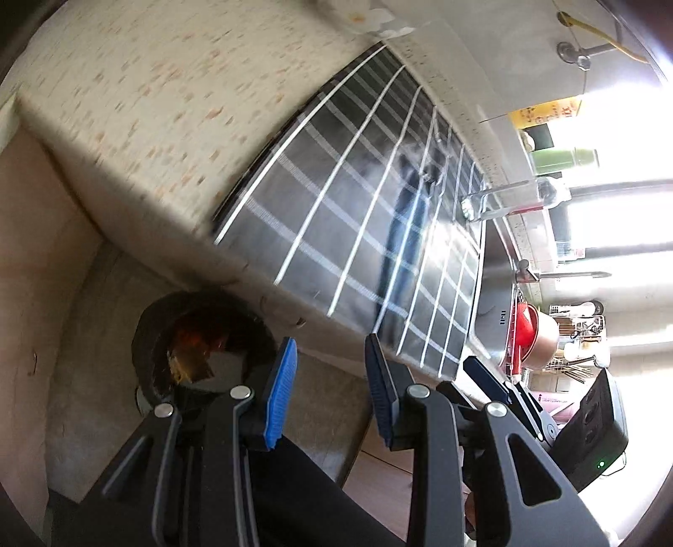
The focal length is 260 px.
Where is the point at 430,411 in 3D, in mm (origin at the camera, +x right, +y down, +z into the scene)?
(29, 39, 66)

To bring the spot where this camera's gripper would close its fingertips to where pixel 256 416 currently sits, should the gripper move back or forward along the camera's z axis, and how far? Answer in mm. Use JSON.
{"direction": "back", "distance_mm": 61}

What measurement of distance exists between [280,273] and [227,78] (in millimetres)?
179

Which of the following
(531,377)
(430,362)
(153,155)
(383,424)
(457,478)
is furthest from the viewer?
(531,377)

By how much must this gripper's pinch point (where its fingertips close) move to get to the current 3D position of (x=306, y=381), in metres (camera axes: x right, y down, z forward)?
(-0.113, 0.391, 0.920)

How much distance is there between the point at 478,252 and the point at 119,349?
1.00 metres

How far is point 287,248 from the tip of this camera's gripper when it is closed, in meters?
0.09

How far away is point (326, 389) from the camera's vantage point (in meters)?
1.11

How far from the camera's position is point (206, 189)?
15.3 centimetres

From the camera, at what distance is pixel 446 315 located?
1.074ft

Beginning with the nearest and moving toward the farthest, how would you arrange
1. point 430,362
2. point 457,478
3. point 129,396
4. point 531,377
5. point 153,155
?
1. point 457,478
2. point 153,155
3. point 430,362
4. point 129,396
5. point 531,377

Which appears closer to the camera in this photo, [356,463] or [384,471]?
[384,471]

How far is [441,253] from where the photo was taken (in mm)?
325

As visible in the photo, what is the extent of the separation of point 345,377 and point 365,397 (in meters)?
0.20

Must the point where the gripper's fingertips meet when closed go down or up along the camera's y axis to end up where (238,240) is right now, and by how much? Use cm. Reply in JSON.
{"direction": "up", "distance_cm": 6.1}

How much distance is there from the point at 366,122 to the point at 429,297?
22.0 cm

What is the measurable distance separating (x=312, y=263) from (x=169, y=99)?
0.18 meters

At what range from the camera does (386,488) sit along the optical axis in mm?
917

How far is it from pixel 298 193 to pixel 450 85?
48.7 centimetres

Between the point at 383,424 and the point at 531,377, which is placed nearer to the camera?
the point at 383,424

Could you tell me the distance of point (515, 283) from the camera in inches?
27.71

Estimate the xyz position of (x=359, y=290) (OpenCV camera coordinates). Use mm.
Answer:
(23, 7, 226)

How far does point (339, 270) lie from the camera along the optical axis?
216mm

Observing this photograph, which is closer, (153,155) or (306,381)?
(153,155)

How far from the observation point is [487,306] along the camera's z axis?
729 millimetres

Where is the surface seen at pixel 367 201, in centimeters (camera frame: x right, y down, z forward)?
(3.4, -7.8, 24.3)

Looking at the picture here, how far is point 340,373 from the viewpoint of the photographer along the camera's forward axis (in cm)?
116.0
